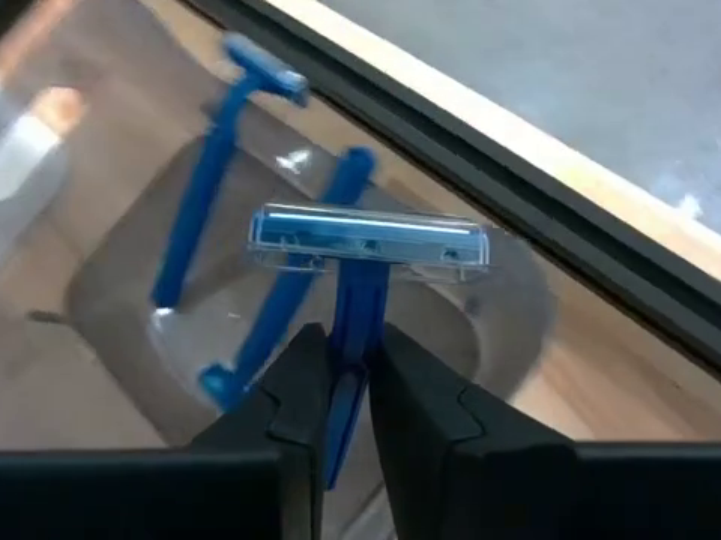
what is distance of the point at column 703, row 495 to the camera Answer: Roughly 38 millimetres.
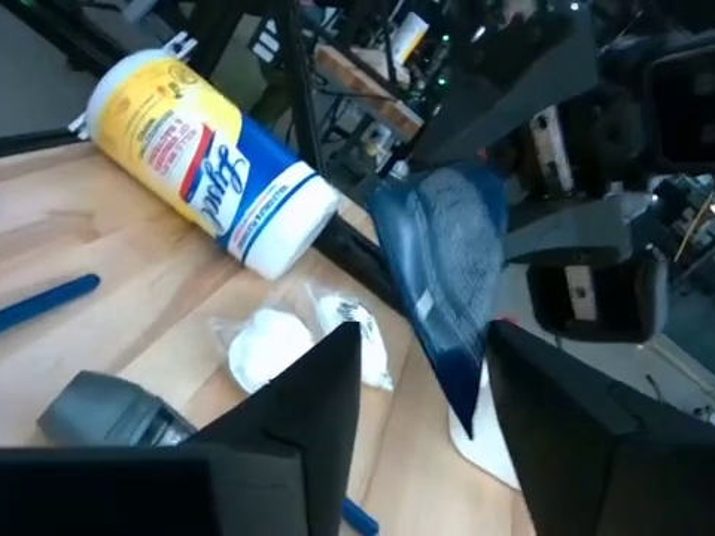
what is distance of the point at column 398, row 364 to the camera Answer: Roughly 499 millimetres.
